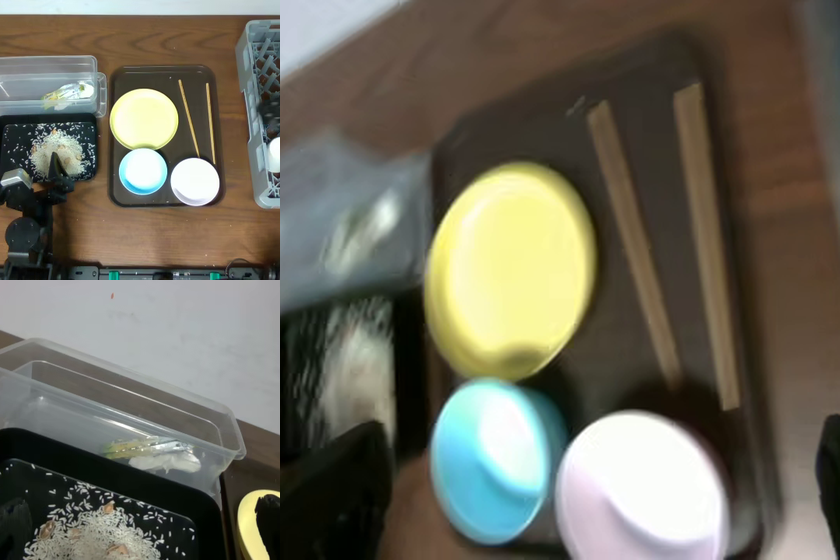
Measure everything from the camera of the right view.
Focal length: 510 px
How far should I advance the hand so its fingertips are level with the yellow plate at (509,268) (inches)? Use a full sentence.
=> The forward distance from the fingertips along the approach axis to the yellow plate at (509,268) is 13.7 in.
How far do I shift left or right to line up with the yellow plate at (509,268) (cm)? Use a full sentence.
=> Taken left-right from the claw, the yellow plate at (509,268) is located 7.9 cm to the left.
